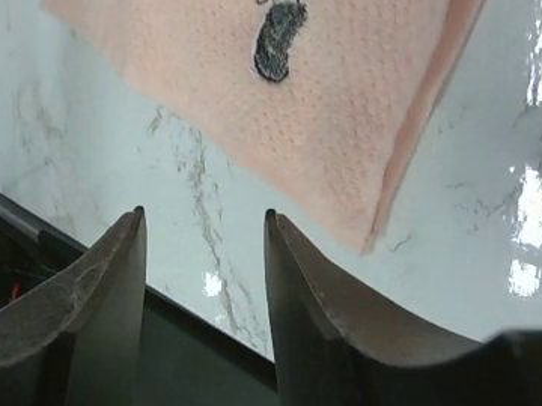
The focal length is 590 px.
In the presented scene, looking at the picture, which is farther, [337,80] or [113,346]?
[337,80]

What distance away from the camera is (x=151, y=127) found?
30.6 centimetres

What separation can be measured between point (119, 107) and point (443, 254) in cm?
19.7

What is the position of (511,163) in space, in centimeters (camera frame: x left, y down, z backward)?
(-7.1, -1.2, -18.2)

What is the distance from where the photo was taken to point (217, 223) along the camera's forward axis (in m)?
0.285

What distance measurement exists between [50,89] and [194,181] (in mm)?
153

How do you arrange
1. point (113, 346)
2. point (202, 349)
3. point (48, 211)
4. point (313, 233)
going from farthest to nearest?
point (48, 211)
point (202, 349)
point (313, 233)
point (113, 346)

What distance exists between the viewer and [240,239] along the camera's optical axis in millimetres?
276

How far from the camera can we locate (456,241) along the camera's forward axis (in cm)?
20.1

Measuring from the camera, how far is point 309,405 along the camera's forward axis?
0.086 meters

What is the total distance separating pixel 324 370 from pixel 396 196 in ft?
0.475

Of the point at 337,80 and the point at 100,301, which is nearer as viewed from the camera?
the point at 100,301

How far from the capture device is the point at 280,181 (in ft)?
0.820

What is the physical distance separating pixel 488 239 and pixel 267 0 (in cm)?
12.1

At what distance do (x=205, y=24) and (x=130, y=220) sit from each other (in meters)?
0.148

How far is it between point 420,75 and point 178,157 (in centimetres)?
14.0

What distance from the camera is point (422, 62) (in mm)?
192

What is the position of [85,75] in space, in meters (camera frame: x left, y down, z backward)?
(0.112, -0.076, -0.340)

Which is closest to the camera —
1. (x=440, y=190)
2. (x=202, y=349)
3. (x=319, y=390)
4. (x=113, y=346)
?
(x=319, y=390)

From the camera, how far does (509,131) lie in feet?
0.590

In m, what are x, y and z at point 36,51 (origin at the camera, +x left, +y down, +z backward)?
(0.159, -0.102, -0.377)

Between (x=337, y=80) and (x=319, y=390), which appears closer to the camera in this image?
(x=319, y=390)

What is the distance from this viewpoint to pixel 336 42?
8.38 inches
